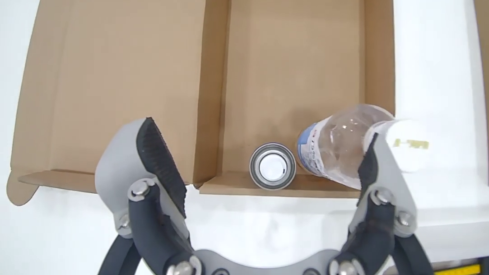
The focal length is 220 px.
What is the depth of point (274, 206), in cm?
28.9
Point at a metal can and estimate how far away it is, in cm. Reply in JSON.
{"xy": [272, 164], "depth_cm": 19.0}
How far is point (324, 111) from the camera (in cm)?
30.0
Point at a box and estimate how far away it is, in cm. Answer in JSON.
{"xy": [237, 34], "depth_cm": 30.4}
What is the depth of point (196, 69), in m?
0.236
